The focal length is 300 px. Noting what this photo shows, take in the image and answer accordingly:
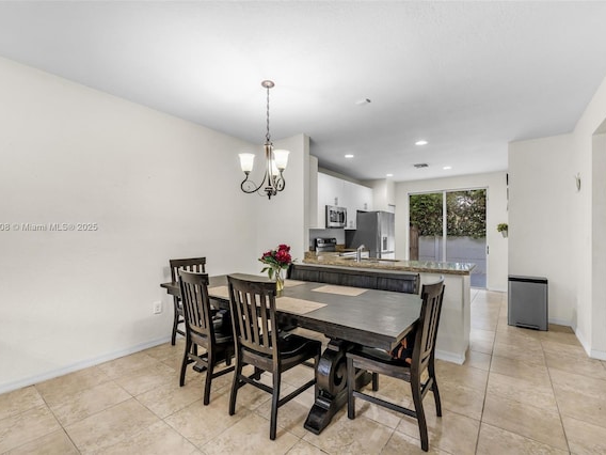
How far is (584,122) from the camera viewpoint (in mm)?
3235

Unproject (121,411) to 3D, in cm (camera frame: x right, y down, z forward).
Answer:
(-127, 128, 210)

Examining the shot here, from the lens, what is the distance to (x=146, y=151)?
3.17 metres

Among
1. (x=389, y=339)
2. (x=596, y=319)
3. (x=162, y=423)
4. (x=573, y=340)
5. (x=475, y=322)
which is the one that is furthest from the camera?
(x=475, y=322)

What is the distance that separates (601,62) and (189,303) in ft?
11.8

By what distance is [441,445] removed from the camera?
5.77 feet

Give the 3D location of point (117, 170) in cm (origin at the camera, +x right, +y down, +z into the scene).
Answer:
(-181, -56, 295)

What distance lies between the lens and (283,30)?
1927mm

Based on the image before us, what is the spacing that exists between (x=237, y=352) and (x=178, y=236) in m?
1.87

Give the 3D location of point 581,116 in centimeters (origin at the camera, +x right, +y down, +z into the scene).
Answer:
(303, -120, 331)

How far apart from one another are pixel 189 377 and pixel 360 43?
292cm

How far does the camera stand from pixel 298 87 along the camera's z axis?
2664mm

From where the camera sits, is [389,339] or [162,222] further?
[162,222]

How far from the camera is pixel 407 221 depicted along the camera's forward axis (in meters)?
7.38

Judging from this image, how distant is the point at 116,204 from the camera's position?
2.95 m

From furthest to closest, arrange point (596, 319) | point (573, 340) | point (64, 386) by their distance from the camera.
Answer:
1. point (573, 340)
2. point (596, 319)
3. point (64, 386)

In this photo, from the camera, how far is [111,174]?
2910 mm

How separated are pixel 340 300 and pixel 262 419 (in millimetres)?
953

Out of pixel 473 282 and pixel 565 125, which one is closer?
pixel 565 125

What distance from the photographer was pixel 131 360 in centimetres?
290

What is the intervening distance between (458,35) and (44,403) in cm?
384

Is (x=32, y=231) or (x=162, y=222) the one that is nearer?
(x=32, y=231)

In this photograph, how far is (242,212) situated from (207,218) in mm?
582
